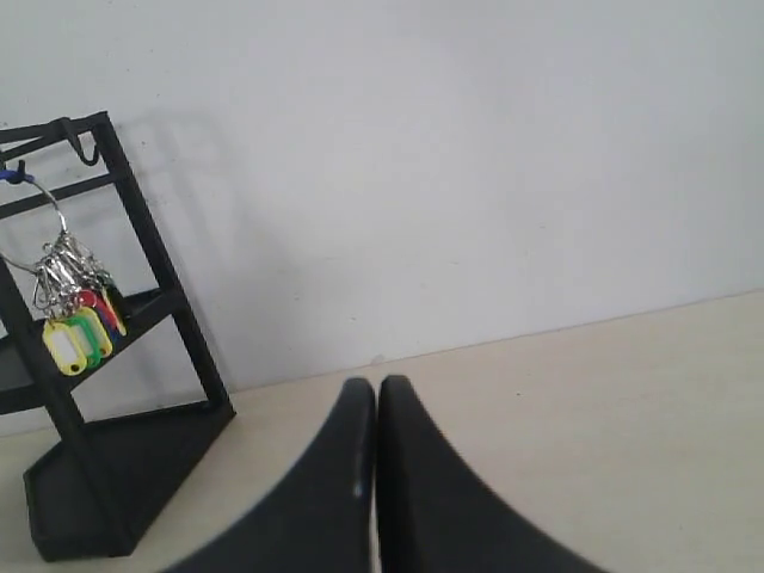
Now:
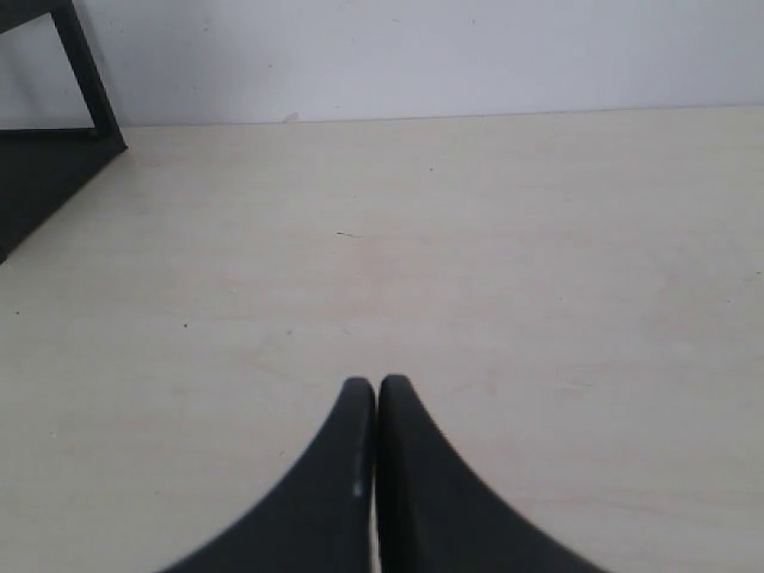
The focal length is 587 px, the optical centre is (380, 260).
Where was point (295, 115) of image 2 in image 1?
[381, 356]
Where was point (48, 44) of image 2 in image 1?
[168, 335]
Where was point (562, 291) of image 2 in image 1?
[683, 518]
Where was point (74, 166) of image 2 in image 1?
[191, 441]
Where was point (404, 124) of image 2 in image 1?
[483, 348]
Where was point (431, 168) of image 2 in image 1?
[517, 392]
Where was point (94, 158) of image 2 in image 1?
[208, 429]
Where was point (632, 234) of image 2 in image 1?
[742, 439]
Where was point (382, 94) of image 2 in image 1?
[457, 324]
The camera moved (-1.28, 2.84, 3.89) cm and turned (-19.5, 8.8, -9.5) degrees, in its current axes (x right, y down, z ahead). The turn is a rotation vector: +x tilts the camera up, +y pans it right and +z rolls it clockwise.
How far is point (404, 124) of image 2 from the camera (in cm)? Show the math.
In image 1: (483, 348)
Lens distortion: small
Corrected for the turn = (483, 348) rotated by (19.5, -8.8, 9.5) degrees = (392, 155)
Parallax in y = 155 - 124 = 31 px
Pixels from centre = 155 - 260 = -105 px
Depth = (focal length * move down - pixels from centre * move ahead) / parallax = (587 * 2.84 - (-105) * 3.89) / 31 = (1667.08 - (-408.45)) / 31 = 2075.53 / 31 = 67.0 cm
